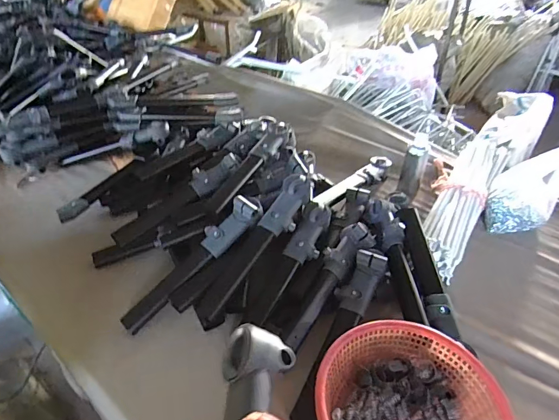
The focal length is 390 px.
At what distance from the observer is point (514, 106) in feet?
5.426

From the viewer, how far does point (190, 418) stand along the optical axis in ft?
2.387

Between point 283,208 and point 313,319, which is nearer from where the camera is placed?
point 313,319

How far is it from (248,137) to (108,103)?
0.485 metres

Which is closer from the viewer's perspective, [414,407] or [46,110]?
[414,407]

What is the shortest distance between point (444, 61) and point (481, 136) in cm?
130.7

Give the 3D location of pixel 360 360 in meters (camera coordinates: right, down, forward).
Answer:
(0.156, 0.290, 0.753)

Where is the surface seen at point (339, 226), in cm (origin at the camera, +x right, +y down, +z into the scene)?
(14.7, 4.1, 95.7)

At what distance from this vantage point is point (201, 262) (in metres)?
0.880

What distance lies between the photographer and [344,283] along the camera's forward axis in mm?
851

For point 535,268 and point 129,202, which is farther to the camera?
point 129,202

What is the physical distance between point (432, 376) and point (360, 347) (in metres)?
0.145

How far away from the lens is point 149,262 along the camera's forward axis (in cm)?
91.2

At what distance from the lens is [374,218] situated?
1.004 m

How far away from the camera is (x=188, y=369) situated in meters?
0.776

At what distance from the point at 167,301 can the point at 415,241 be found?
569mm

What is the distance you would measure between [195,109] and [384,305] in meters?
1.091

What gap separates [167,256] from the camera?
92.1 centimetres

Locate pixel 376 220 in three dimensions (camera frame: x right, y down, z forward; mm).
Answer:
(248, 26, 997)

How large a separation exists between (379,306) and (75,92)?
1.193 m

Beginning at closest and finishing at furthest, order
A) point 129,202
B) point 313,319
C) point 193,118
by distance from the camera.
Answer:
point 313,319 → point 129,202 → point 193,118

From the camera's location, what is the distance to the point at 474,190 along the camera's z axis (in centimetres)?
111.1

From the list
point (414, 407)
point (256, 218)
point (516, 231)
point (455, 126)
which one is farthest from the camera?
point (455, 126)
